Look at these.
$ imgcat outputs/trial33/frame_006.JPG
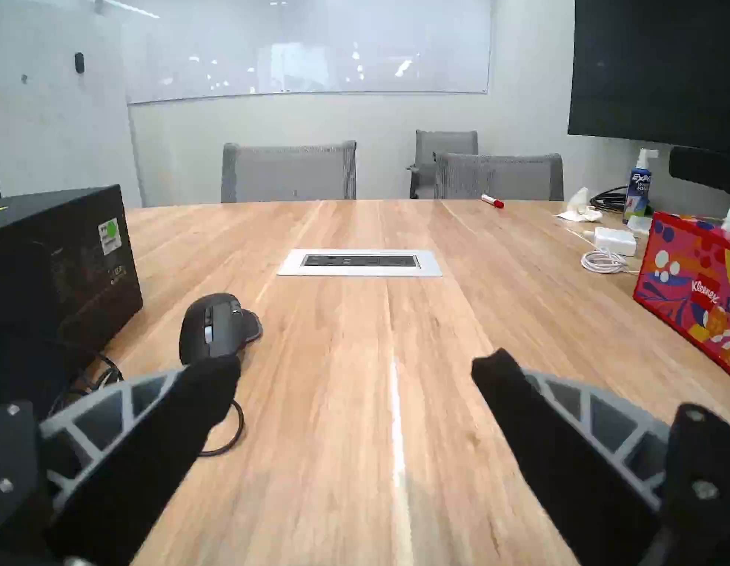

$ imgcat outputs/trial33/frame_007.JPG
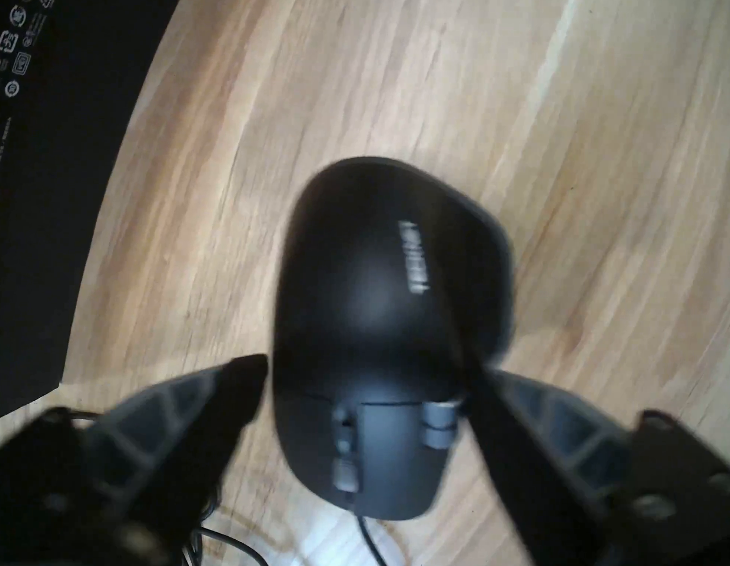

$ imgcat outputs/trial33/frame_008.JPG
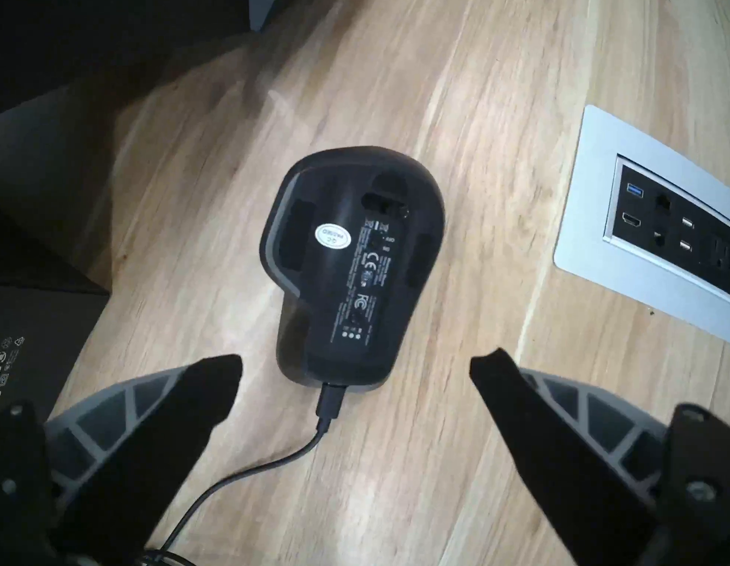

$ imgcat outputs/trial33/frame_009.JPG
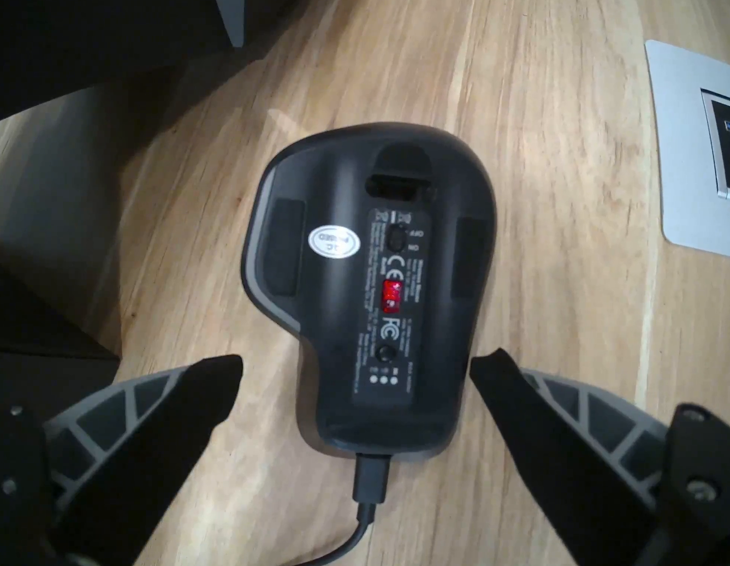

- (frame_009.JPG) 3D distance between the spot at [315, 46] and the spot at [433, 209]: 14.7 cm
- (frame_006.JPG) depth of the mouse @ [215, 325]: 32.6 cm
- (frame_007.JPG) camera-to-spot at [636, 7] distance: 9.7 cm
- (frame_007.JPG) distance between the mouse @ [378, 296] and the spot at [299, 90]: 8.3 cm
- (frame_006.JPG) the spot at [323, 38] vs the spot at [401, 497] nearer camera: the spot at [401, 497]
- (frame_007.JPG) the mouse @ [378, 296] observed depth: 9.3 cm
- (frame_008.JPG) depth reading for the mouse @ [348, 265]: 15.8 cm
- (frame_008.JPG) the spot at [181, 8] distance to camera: 12.3 cm
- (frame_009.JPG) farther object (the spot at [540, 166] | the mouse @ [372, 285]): the spot at [540, 166]
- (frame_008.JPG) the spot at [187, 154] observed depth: 20.0 cm
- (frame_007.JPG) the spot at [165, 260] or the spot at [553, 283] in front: the spot at [553, 283]
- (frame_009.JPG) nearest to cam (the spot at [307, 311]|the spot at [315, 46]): the spot at [307, 311]
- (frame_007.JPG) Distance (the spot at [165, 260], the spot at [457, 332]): 12.2 cm
